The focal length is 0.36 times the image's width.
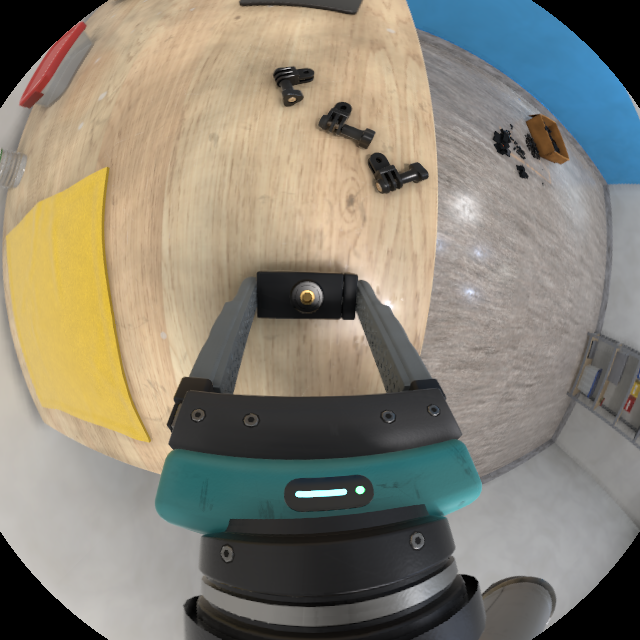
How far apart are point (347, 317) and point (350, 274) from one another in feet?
0.096

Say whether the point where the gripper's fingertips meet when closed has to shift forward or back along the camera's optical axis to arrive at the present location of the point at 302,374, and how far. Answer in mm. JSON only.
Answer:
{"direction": "forward", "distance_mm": 39}

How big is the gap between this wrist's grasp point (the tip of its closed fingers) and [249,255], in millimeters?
55

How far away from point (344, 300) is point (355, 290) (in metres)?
0.010

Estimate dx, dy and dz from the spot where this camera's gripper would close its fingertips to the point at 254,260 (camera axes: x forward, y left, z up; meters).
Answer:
(0.008, 0.042, 0.024)

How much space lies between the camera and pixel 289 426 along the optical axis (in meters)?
0.054

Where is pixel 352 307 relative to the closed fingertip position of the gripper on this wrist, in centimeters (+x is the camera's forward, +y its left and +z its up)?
(-1.0, -3.2, -1.4)

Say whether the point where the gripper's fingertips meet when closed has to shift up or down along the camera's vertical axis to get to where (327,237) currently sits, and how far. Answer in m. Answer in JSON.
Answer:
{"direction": "up", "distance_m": 0.042}

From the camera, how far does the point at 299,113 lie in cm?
14.2

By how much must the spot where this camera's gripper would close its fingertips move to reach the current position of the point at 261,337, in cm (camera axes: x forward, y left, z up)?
(2.6, 4.0, -3.8)

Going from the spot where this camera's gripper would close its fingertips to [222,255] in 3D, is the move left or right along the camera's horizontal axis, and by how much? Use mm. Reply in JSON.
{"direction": "left", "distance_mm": 69}

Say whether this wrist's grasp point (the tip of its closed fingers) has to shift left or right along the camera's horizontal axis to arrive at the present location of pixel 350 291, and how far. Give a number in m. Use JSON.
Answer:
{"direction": "right", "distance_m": 0.030}

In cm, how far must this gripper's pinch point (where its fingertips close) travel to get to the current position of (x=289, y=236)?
4.5

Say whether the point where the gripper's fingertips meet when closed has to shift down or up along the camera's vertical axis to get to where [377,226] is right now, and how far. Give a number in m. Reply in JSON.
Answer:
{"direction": "up", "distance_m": 0.054}

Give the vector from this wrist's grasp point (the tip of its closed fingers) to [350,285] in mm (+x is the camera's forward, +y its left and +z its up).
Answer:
(-14, -30, 0)

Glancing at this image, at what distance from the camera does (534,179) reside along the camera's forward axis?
3.184 feet

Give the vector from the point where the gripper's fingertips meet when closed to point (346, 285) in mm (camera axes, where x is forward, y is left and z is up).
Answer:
(-15, -27, 0)

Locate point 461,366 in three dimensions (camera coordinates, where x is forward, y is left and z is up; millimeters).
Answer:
(1289, -919, -302)

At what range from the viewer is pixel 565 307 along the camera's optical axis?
4.301 feet
